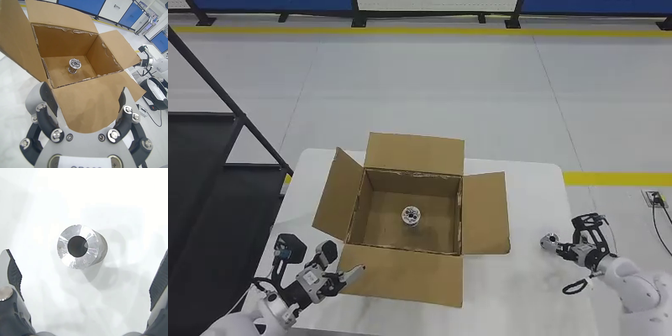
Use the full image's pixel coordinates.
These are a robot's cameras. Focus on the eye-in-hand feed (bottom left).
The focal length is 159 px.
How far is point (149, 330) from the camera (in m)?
0.06
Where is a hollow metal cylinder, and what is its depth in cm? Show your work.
Location: (82, 250)
Endpoints: (71, 267), (91, 229)
Size in the image = sqrt((91 - 71)^2 + (267 - 229)^2) = 43 px
Physical size ≈ 3.6 cm
Distance from the camera = focal length * physical size / size in the image = 159 * 3.6 / 43 = 13.3 cm
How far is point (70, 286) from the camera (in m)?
0.18
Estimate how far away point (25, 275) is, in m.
0.20
